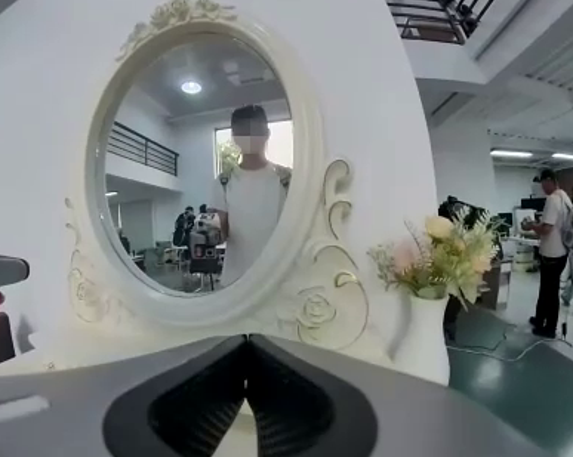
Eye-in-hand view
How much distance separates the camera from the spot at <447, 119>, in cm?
265.3 cm

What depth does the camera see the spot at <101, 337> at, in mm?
388 mm

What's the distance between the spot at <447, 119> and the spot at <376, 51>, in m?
3.292 m

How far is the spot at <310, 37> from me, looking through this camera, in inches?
14.1 in

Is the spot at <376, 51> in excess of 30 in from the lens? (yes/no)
No

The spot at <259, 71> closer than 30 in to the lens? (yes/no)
Yes

